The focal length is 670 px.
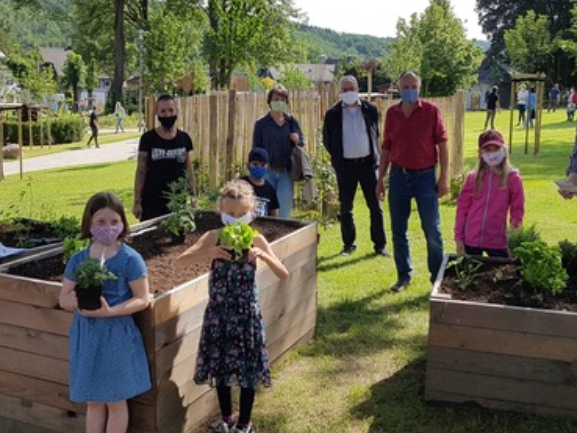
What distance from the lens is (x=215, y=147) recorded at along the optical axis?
9.79m

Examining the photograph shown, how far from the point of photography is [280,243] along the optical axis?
476 cm

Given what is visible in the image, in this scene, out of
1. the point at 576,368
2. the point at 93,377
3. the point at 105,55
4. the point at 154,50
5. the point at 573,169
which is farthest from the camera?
the point at 105,55

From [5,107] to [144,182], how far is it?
13.4 m

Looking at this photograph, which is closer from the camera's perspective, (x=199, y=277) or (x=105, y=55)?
(x=199, y=277)

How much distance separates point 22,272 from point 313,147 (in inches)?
282

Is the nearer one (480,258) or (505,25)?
(480,258)

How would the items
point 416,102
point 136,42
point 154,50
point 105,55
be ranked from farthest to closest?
point 105,55, point 136,42, point 154,50, point 416,102

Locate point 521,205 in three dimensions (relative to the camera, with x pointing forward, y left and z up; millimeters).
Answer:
(5218, -1798, 92)

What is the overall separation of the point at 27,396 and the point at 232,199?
62.7 inches

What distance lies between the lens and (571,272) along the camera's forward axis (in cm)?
480

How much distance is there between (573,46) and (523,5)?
122ft

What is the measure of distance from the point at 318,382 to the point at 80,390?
1.80 m

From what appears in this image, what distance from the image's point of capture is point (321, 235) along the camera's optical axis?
8.78 metres

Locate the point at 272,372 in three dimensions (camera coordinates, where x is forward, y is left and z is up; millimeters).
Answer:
(4748, 113, -1083)

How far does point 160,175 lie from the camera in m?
5.96

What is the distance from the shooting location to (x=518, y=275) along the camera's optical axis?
4.63 meters

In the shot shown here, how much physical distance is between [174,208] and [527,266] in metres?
2.63

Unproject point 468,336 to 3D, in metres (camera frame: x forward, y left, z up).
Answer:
(4.07, -1.07, -0.71)

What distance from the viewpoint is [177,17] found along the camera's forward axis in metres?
40.4

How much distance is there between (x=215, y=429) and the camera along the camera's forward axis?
12.6 ft

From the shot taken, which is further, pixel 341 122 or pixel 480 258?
pixel 341 122

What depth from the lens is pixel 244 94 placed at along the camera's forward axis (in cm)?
990
